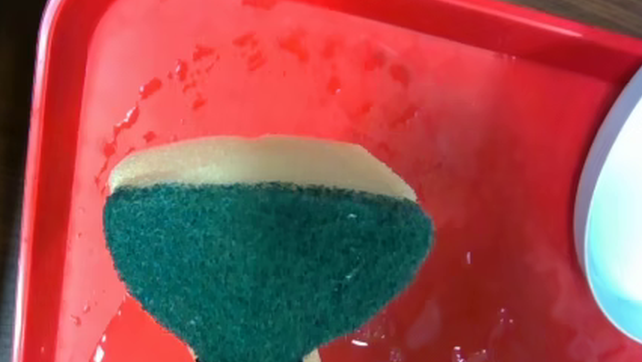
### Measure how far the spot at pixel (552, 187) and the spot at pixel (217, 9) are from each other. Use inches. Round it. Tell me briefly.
The spot at pixel (552, 187) and the spot at pixel (217, 9) are 6 in apart.

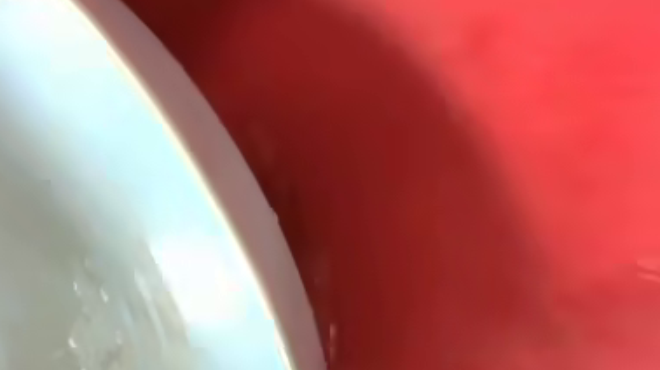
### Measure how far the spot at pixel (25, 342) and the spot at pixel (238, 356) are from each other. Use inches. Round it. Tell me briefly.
The spot at pixel (25, 342) and the spot at pixel (238, 356) are 2 in apart.

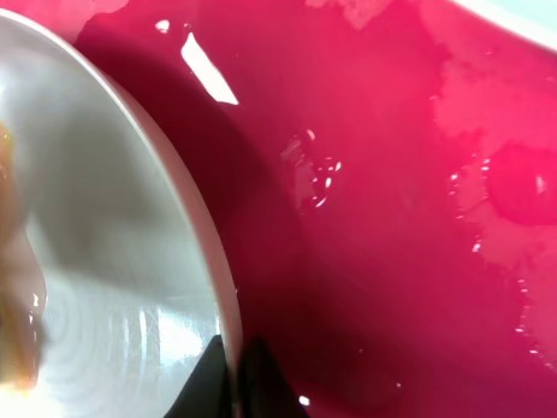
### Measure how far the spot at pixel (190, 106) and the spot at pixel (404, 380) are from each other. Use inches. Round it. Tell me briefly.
The spot at pixel (190, 106) and the spot at pixel (404, 380) are 3 in apart.

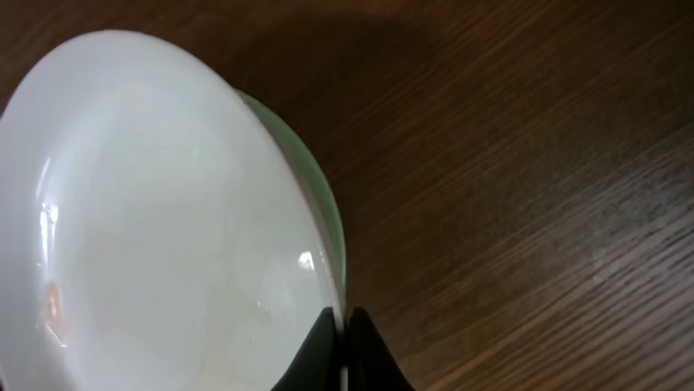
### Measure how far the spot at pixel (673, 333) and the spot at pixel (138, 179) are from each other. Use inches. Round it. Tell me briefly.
The spot at pixel (673, 333) and the spot at pixel (138, 179) are 10 in apart.

